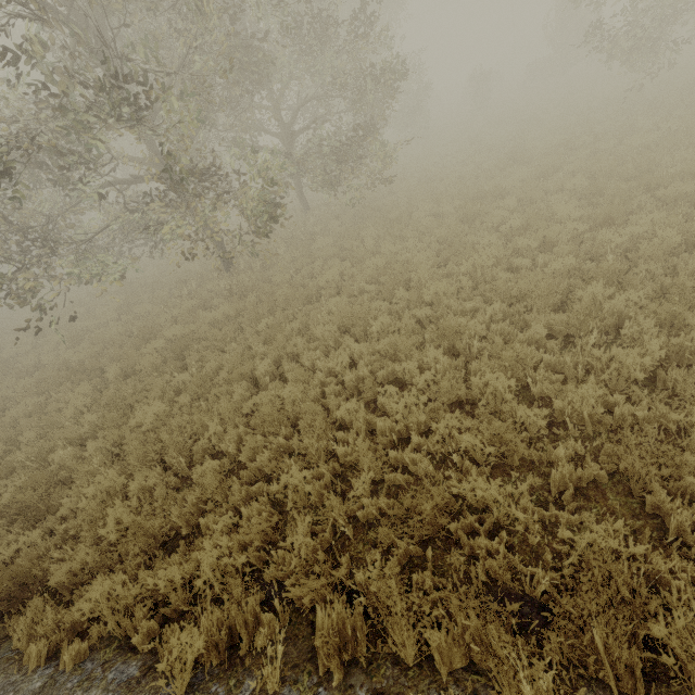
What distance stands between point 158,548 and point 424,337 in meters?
5.61

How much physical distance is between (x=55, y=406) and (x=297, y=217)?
525 inches

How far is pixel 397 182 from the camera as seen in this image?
652 inches

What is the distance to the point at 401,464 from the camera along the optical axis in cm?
482

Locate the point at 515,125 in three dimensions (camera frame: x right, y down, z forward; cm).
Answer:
(913, -1208, 1891)

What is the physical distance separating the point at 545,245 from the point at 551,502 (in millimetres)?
6236

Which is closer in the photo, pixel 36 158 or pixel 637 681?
pixel 637 681

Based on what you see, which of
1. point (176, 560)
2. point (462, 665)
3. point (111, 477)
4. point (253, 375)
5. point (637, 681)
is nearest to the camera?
point (637, 681)

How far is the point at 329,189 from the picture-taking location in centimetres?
1345

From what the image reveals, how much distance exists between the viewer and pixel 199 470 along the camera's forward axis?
553cm

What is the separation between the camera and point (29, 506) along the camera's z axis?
21.7ft

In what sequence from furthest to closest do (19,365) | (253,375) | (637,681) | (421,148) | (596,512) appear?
(421,148)
(19,365)
(253,375)
(596,512)
(637,681)

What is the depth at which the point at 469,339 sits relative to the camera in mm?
5934

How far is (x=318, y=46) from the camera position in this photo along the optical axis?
40.5ft

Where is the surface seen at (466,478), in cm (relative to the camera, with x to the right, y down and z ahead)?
(149, 164, 436)

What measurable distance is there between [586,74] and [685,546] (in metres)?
32.0

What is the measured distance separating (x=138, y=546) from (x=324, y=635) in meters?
3.19

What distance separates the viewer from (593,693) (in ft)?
8.36

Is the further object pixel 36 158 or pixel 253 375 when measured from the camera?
pixel 36 158

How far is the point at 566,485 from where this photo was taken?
384 cm

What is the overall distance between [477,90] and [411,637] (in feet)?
114

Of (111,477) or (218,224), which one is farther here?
(218,224)
